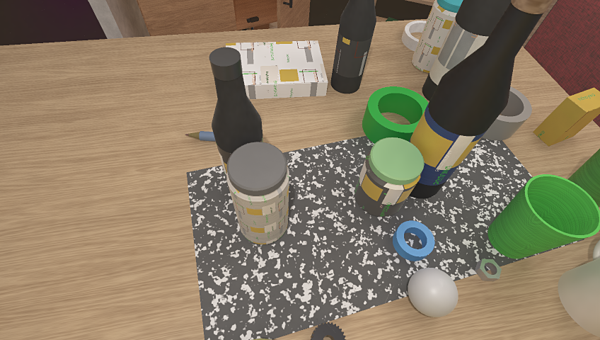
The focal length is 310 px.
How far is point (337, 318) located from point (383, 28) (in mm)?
661

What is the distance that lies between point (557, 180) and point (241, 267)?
0.42m

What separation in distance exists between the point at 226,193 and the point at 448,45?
0.45 meters

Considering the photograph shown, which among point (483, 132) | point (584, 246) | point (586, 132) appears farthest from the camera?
point (586, 132)

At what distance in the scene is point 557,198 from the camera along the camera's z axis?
40.8cm

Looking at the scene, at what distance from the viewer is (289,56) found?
62.6 cm

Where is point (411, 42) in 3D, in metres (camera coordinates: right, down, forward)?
(0.250, -0.286, 0.702)

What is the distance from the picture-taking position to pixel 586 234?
356 mm

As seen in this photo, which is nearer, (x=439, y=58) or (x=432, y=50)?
(x=439, y=58)

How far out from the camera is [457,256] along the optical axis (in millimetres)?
441

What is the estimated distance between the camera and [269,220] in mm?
375

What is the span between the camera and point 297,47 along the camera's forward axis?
0.64m

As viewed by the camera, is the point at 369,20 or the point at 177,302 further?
the point at 369,20

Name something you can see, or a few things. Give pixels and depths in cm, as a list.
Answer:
- jar (260, 190): 31.9 cm
- nut (492, 268): 42.6 cm

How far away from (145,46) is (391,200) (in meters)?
0.61

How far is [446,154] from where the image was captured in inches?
15.65

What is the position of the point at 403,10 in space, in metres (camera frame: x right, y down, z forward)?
(0.650, -1.001, 1.964)

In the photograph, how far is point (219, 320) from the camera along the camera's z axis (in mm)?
381
